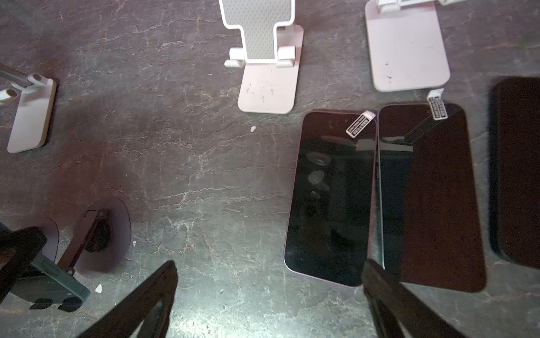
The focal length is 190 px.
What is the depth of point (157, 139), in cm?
24.3
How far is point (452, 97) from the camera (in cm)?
18.3
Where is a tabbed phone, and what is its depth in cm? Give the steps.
Position in the image: (325, 252)
Edge pixels: (293, 190), (371, 201)
Apparent span = √((371 − 293)² + (201 − 190)²) = 79 px
True span ≈ 6.9 cm
Distance from the camera = focal length × true span ÷ apparent span = 190 × 6.9 ÷ 79 = 16.6 cm
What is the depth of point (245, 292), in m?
0.180
